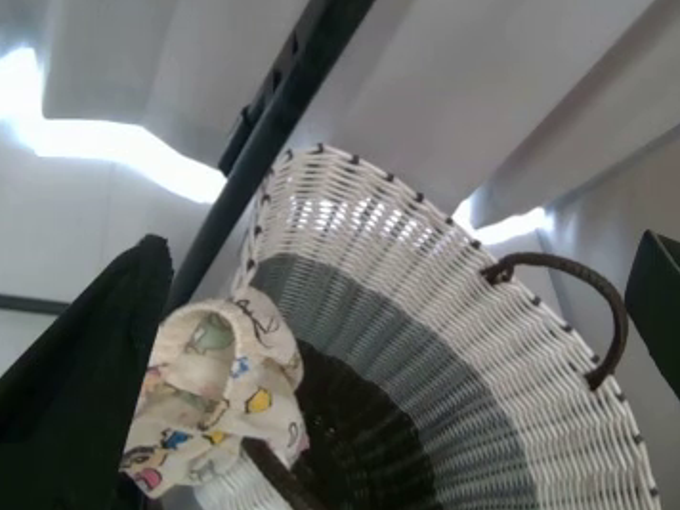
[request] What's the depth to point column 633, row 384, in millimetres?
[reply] 1107 mm
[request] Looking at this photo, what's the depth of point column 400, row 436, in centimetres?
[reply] 76.6 cm
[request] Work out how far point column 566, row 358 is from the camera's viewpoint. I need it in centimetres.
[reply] 55.0 cm
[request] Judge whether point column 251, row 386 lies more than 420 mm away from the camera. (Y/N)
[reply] N
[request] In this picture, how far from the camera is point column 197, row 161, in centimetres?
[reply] 97.3 cm
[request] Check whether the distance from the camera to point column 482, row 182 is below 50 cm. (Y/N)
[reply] N
